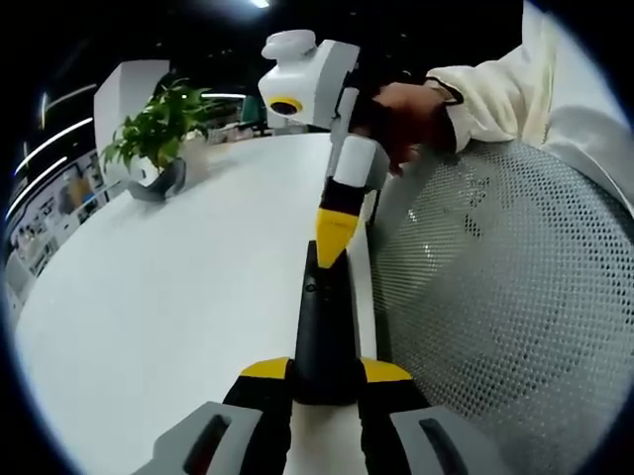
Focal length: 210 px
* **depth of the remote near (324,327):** 11.7 cm.
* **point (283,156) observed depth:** 58.7 cm.
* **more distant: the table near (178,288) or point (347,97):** The table near (178,288).
